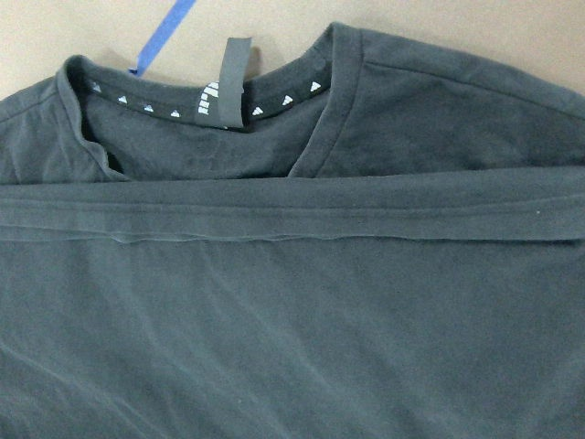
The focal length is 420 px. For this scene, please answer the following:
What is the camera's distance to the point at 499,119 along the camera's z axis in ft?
0.741

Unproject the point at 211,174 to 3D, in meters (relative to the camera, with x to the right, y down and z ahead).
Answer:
(-0.053, -0.029, 0.275)

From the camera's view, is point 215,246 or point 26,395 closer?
point 215,246

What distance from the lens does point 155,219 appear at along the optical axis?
0.907 ft

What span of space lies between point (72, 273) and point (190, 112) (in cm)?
16.0

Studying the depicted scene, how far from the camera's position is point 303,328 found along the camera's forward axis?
264 millimetres

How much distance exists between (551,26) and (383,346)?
19.4 centimetres

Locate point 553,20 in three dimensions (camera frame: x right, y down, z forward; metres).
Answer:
(0.132, -0.100, 0.213)

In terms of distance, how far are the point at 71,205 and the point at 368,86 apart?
214 millimetres

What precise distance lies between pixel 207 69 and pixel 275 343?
0.179 meters

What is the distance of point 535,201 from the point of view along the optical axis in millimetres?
217

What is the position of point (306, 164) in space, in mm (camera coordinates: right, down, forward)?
(8, -32, 252)

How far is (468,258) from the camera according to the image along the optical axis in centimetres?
23.8

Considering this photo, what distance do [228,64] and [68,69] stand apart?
0.358ft

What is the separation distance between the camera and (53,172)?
31.0 centimetres

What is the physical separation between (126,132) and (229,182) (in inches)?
3.48

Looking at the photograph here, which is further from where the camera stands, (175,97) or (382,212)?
(175,97)

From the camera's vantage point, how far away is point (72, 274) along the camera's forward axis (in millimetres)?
324

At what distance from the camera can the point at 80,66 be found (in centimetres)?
27.7

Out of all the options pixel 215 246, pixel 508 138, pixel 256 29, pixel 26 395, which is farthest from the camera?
pixel 26 395

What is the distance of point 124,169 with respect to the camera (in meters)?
0.294

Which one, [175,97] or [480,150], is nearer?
[480,150]

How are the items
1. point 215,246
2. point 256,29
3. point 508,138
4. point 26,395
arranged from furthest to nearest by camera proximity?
point 26,395 > point 215,246 > point 256,29 > point 508,138
